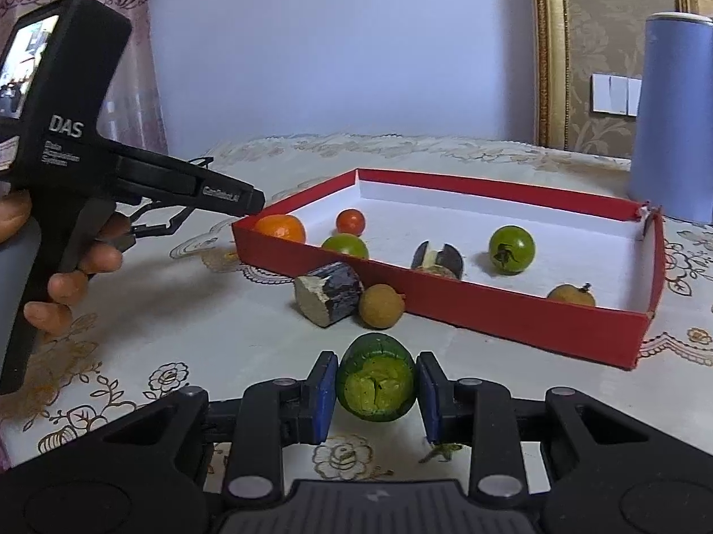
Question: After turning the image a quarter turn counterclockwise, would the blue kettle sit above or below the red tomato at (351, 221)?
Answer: Above

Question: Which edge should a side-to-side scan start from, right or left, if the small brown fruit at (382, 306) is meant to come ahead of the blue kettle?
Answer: Left

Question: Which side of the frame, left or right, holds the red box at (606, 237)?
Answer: Right

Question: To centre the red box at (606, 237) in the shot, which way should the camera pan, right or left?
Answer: Right

